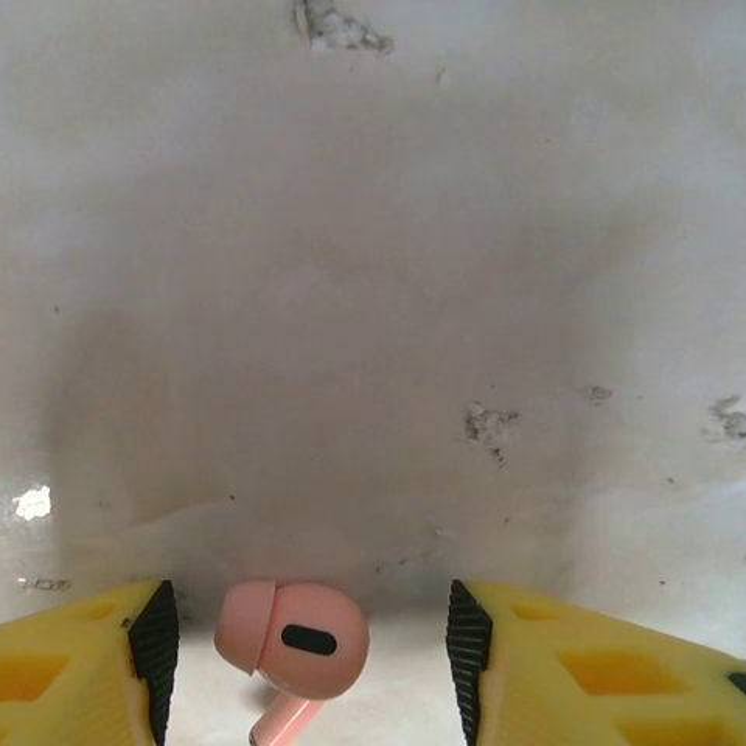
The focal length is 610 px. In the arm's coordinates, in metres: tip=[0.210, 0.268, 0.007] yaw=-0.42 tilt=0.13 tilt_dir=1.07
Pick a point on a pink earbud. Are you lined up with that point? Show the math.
Pink earbud: at (302, 633)
Spot straight below the gripper: (315, 610)
Gap right in the picture ≈ -0.002 m
Gap up in the picture ≈ 0.001 m
Picture right, in the arm's axes = (cos(yaw), sin(yaw)) = (cos(-0.42), sin(-0.42)) = (0.913, -0.408)
Picture up, in the arm's axes = (-sin(yaw), cos(yaw)) = (0.408, 0.913)
Move = gap right × picture right + gap up × picture up = -0.002 × (0.913, -0.408) + 0.001 × (0.408, 0.913) = (-0.001, 0.002) m
Target = tip + move = (0.210, 0.268) + (-0.001, 0.002) = (0.209, 0.270) m
Length of the move = √((-0.001)² + 0.002²) = 0.002 m
Lined up (within 0.02 m)? 0.002 < 0.02, so yes
